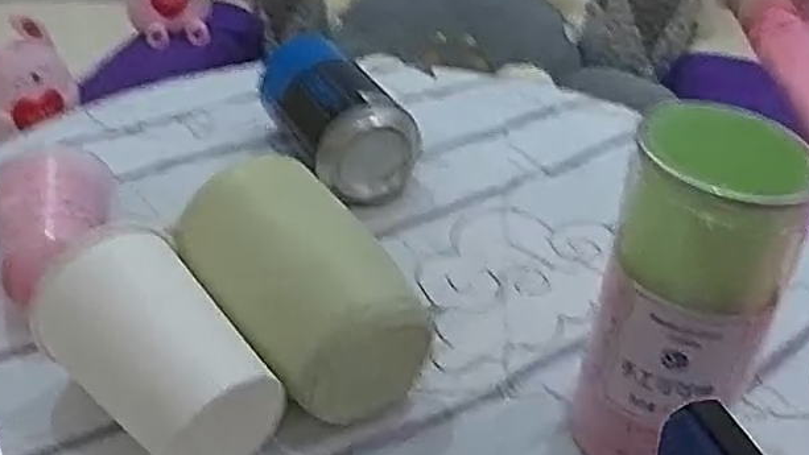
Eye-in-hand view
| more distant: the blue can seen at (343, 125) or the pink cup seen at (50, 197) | blue can |
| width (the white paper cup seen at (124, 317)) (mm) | 58 |
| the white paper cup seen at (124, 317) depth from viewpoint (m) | 0.287 |
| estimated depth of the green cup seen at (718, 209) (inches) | 8.8 |
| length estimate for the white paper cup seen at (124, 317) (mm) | 105 |
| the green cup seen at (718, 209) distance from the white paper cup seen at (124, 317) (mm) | 205 |
